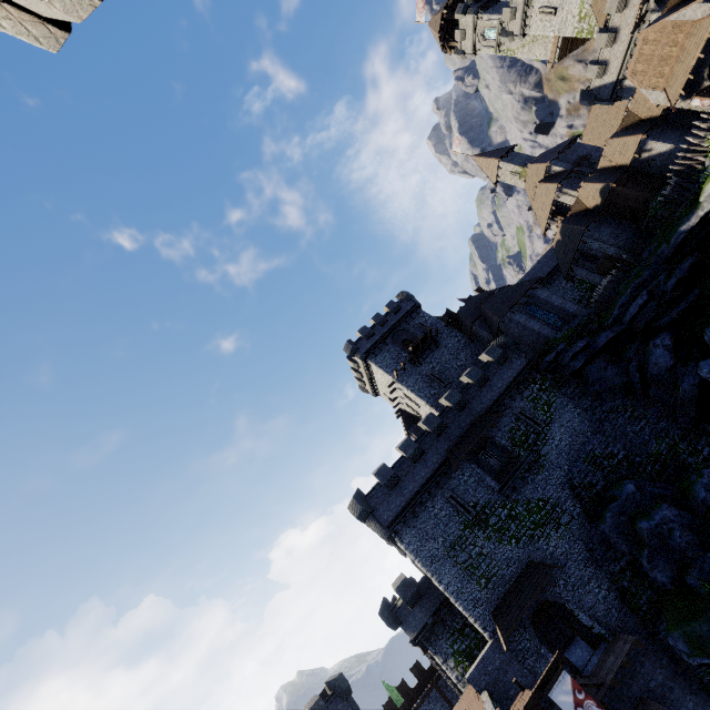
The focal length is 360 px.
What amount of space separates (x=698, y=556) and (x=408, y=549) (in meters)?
17.0

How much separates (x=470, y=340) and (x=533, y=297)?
316 inches

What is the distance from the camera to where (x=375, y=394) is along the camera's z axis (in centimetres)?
5084

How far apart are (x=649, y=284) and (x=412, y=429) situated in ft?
88.6

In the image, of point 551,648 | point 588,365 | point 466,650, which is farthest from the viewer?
point 588,365

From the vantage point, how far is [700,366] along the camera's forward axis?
23469 mm

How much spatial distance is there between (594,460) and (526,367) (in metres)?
9.02

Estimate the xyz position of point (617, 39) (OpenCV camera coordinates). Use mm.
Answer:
(29447, -35424, 39844)

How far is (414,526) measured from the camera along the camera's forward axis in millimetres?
27312

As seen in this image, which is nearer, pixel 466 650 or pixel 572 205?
pixel 466 650

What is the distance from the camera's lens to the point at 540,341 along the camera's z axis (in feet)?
110

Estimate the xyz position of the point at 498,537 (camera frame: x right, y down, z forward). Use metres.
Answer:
(10.45, 13.28, 25.83)

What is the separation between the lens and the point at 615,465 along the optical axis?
26.3 meters

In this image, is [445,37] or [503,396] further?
[445,37]

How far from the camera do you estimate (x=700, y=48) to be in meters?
25.8

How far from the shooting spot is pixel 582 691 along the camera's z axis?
13.7 m

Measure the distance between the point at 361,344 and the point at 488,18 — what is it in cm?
5482

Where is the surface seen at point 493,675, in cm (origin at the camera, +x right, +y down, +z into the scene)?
(853, 1976, 2192)

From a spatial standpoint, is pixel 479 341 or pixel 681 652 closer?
pixel 681 652

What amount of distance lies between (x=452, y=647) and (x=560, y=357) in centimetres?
2485

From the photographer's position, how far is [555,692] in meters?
13.8

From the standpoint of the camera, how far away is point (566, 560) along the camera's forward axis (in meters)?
24.3

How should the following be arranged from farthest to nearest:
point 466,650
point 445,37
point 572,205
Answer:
1. point 445,37
2. point 572,205
3. point 466,650
